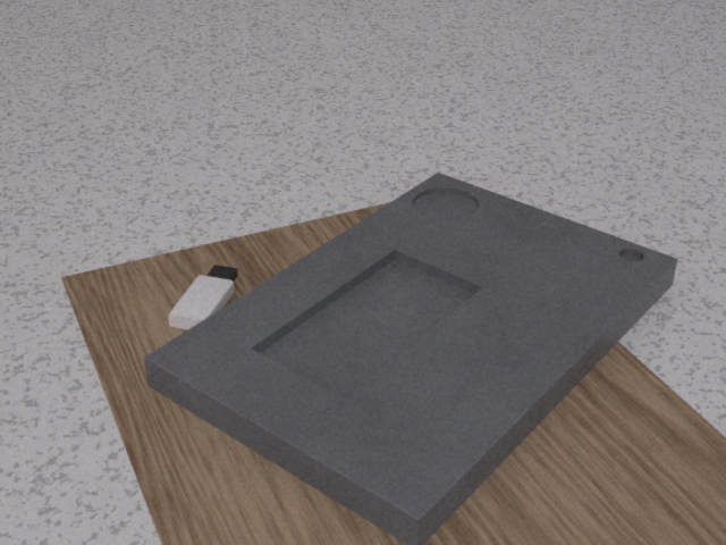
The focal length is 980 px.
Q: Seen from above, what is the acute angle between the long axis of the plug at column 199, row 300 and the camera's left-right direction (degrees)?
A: 74°.
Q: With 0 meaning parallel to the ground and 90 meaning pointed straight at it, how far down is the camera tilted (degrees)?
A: 34°.
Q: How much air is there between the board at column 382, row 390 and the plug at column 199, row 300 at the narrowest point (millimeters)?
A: 8 mm.
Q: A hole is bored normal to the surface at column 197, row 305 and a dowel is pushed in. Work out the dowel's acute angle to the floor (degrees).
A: 90°.
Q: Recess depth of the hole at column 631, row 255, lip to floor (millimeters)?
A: 4 mm.
